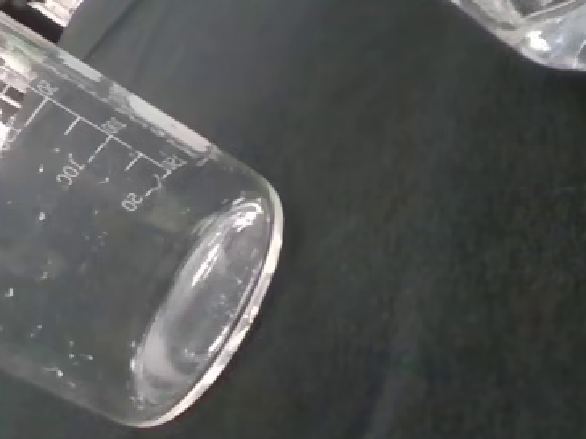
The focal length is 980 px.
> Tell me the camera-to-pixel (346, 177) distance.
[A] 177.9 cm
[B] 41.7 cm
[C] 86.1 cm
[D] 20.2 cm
D
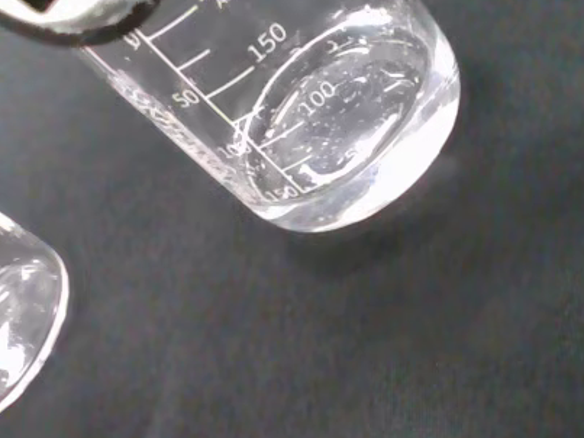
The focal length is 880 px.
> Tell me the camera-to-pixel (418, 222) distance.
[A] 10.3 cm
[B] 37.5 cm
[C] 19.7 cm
C
